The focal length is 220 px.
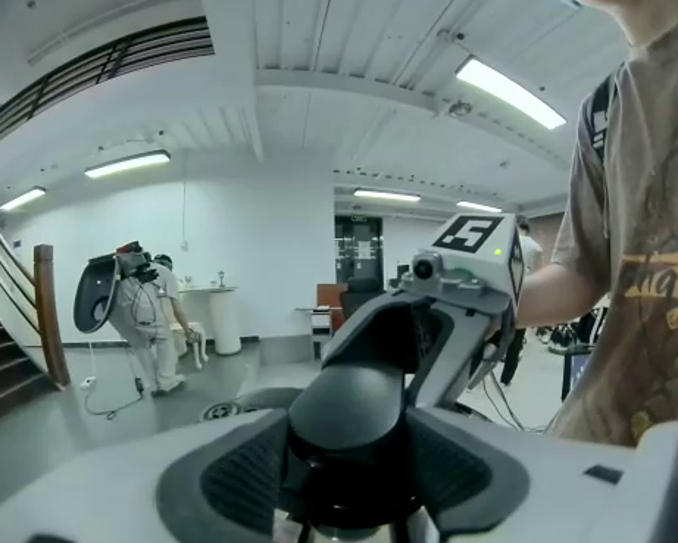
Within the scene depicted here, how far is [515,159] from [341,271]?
164.67 inches

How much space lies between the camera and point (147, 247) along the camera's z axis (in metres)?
2.374

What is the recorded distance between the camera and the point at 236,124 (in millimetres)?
2231

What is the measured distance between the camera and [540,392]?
1.520 meters

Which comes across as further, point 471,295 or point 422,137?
point 422,137

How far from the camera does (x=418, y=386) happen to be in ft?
0.356

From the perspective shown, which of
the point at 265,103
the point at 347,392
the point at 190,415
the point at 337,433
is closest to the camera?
the point at 337,433

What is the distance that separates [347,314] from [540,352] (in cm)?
289.0

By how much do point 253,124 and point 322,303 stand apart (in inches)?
86.17

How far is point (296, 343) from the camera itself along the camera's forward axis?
2750 millimetres

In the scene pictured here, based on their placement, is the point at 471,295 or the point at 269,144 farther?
the point at 269,144

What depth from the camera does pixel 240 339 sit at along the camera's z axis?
8.598 ft

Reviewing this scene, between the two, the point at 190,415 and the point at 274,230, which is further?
the point at 274,230

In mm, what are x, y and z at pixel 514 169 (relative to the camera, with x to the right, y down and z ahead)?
(2887, -1791, 3033)

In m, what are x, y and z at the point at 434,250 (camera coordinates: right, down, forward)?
(0.089, -0.021, 0.198)

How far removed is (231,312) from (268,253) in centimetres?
86.6

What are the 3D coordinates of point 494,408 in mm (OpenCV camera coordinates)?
(1389, 1171, 1479)

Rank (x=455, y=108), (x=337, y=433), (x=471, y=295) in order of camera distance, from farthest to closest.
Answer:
(x=455, y=108)
(x=471, y=295)
(x=337, y=433)

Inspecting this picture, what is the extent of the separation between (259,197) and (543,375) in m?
4.052

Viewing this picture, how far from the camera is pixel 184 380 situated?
61.82 inches

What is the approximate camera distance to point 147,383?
1.341 metres

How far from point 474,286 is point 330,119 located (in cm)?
279.7

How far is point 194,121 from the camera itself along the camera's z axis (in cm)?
200.7
